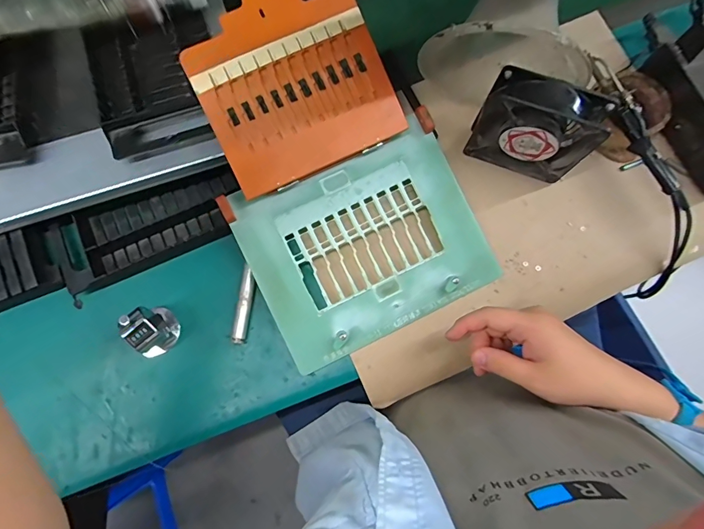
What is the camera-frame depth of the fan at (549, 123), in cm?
45.2
